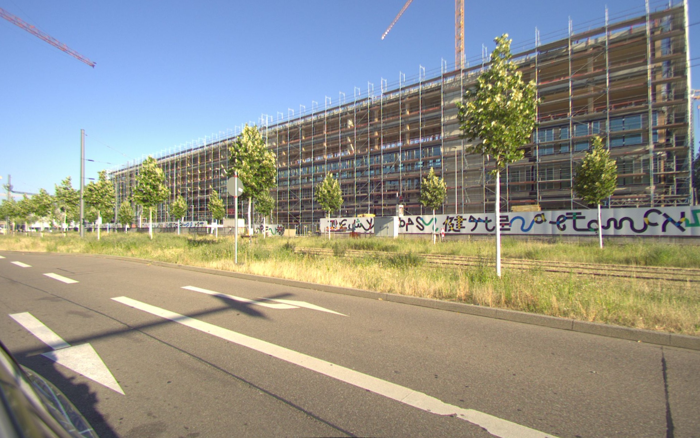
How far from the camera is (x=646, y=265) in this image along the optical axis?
13.3m

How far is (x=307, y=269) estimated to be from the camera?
1012 centimetres

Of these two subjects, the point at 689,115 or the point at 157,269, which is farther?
the point at 689,115

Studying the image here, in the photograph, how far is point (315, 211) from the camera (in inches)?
2465

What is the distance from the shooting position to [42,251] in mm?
20033

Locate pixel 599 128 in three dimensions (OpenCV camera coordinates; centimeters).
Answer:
(2557, -870, 3642)

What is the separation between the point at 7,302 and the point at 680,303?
12.5 meters

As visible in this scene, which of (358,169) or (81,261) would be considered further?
(358,169)

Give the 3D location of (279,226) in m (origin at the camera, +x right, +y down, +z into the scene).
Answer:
(-11.11, 1.38, 62.33)

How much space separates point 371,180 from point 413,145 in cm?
798

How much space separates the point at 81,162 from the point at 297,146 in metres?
38.2

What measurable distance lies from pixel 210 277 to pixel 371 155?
46890 mm

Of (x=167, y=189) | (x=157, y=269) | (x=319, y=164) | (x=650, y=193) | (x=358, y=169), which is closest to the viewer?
(x=157, y=269)

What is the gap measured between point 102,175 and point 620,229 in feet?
132

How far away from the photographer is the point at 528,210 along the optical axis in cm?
3530

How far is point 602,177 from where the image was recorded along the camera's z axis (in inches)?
754

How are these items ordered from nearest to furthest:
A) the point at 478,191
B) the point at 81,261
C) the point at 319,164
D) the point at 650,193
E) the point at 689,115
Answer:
the point at 81,261 < the point at 689,115 < the point at 650,193 < the point at 478,191 < the point at 319,164

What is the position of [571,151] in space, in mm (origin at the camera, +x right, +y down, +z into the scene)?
(23497, -6635, 37623)

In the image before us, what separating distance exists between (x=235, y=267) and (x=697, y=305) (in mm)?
9908

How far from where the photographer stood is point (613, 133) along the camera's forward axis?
34546mm

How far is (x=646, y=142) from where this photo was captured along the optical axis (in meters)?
34.1

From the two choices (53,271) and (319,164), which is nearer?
(53,271)

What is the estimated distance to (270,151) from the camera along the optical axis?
15176 millimetres
